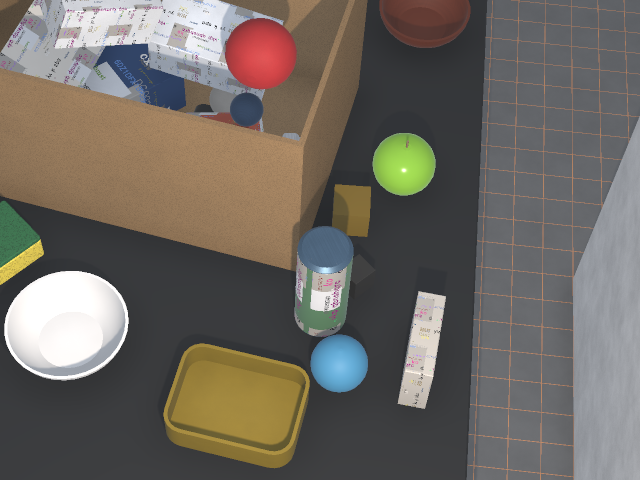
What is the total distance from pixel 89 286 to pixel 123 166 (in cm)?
13.0

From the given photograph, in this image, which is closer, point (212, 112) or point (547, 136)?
point (212, 112)

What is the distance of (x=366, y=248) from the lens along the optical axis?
4.450 ft

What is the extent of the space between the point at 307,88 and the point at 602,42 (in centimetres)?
115.2

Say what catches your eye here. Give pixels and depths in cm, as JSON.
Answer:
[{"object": "box", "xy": [422, 350], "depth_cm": 121.1}, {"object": "tray", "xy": [237, 405], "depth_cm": 124.9}]

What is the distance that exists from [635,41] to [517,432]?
2.867ft

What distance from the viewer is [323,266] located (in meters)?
1.185

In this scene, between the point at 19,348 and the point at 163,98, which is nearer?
the point at 19,348

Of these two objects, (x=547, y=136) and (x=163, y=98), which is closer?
(x=163, y=98)

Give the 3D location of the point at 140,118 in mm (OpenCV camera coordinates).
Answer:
(-167, -113, 1183)

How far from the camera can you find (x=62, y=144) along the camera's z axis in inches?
49.42

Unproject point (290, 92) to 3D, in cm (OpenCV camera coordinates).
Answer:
(-3.4, -17.0, 146.2)

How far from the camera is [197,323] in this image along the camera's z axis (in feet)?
4.264

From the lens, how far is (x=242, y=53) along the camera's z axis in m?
1.236

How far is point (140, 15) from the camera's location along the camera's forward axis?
4.099ft

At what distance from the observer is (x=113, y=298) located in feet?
4.196

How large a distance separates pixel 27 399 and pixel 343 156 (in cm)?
43.6

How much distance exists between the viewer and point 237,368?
127.1 cm
